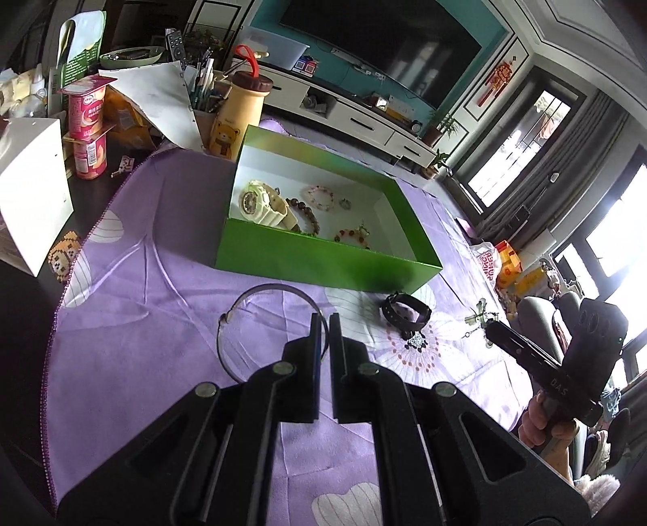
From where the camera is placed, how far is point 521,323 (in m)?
0.888

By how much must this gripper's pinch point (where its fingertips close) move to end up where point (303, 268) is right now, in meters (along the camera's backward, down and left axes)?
(-0.124, -0.022, 0.021)

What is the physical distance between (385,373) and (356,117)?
2.046m

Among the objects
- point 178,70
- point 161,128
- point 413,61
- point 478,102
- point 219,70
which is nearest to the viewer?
point 161,128

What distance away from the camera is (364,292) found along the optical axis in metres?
0.318

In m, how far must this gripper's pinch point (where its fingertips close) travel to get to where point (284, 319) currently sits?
0.117

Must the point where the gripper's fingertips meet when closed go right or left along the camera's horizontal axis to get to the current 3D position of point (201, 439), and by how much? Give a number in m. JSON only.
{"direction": "left", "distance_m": 0.031}

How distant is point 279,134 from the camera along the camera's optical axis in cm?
32.9

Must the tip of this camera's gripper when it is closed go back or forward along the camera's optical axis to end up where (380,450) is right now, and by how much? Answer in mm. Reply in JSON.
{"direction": "back", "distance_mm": 84}

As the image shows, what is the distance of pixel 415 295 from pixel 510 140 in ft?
10.549

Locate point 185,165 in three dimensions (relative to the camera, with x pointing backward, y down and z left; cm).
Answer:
(-29.8, -12.9, 19.8)

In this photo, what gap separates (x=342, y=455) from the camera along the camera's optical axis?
0.172 metres

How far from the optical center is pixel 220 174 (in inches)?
12.68

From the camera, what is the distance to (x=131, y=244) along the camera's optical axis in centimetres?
19.4

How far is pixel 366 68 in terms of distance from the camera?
1650 mm

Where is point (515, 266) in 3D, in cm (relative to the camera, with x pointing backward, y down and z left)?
(-129.4, 6.8, -127.8)

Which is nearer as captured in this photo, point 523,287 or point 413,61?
point 523,287

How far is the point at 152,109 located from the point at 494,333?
1.580ft

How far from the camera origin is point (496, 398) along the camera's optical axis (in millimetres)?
306

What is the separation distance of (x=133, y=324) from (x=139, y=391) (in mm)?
57

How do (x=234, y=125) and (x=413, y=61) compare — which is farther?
(x=413, y=61)

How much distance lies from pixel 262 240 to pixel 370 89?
88.05 inches

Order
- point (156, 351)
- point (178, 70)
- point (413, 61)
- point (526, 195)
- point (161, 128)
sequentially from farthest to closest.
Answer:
1. point (526, 195)
2. point (413, 61)
3. point (178, 70)
4. point (161, 128)
5. point (156, 351)

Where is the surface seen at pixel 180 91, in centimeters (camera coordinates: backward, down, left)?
(-27.3, -25.4, 22.2)

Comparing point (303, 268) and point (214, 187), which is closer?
point (303, 268)

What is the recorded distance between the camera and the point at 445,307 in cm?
38.9

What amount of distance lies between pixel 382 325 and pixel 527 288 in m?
1.679
